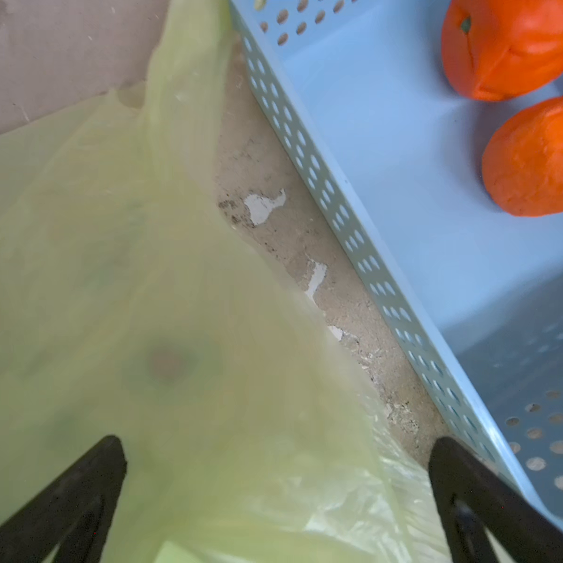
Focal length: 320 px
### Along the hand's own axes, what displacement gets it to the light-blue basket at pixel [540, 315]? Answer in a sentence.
It's 18.2 centimetres to the right, 3.2 centimetres down and 12.1 centimetres forward.

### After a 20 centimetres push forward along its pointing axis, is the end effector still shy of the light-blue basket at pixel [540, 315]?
No

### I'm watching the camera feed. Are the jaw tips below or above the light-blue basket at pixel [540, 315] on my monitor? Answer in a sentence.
In the image, the jaw tips are below the light-blue basket at pixel [540, 315].

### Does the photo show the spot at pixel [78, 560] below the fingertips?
Yes.

